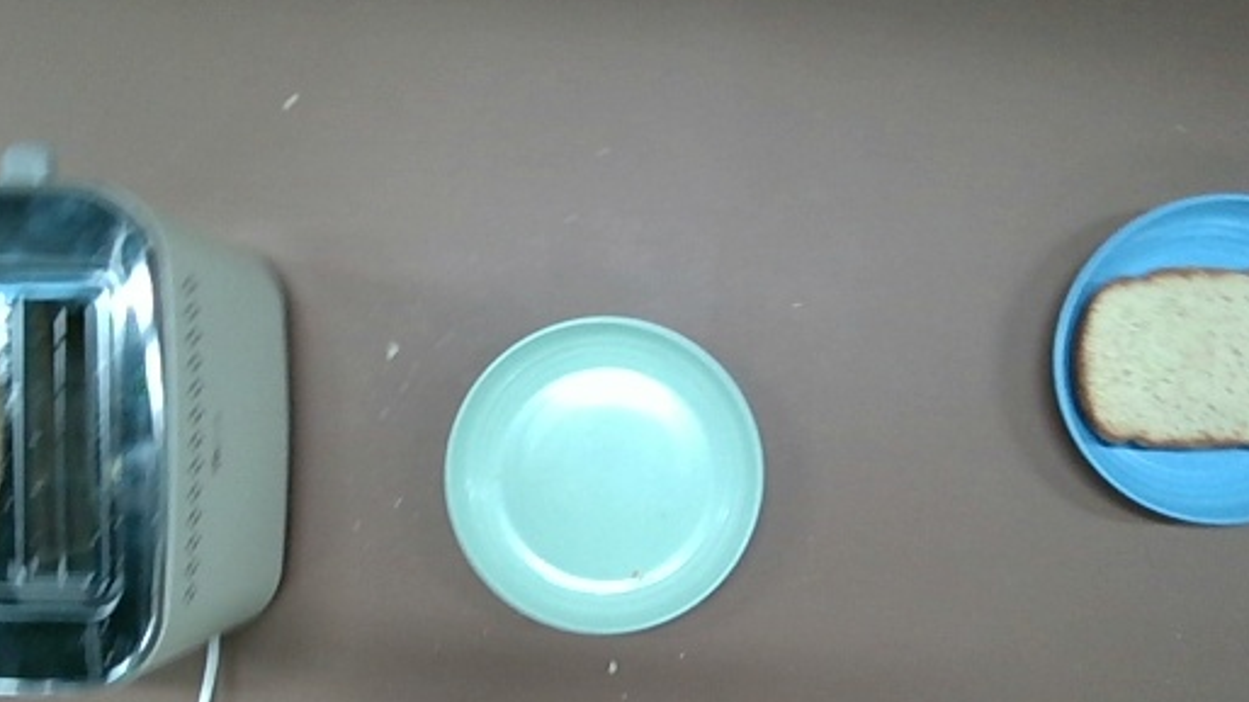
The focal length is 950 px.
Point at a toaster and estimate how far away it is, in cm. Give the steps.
Pixel: (134, 333)
Edge pixels: (67, 186), (84, 689)
Apparent size = sqrt((84 - 67)^2 + (689 - 186)^2) = 503 px
Physical size: about 24.2 cm
Distance = focal length * physical size / apparent size = 950 * 24.2 / 503 = 45.7 cm
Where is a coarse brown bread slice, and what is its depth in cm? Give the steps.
Pixel: (1199, 358)
Edge pixels: (1195, 269), (1200, 446)
Apparent size = sqrt((1200 - 1195)^2 + (446 - 269)^2) = 177 px
Physical size: about 10.7 cm
Distance = focal length * physical size / apparent size = 950 * 10.7 / 177 = 57.4 cm
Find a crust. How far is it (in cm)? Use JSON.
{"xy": [1106, 431], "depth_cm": 56.8}
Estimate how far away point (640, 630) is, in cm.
61.5
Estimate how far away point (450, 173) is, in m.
0.611
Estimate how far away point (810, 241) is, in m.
0.598
